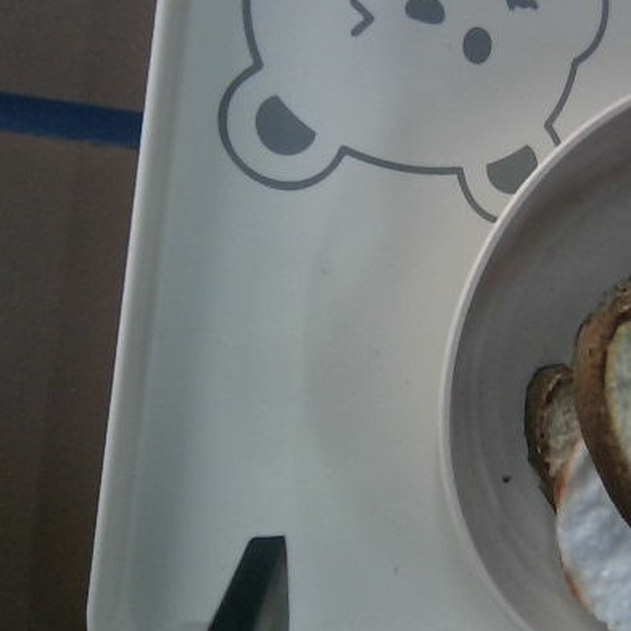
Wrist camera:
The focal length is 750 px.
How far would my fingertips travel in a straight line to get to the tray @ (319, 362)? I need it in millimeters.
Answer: 80 millimeters, roughly.
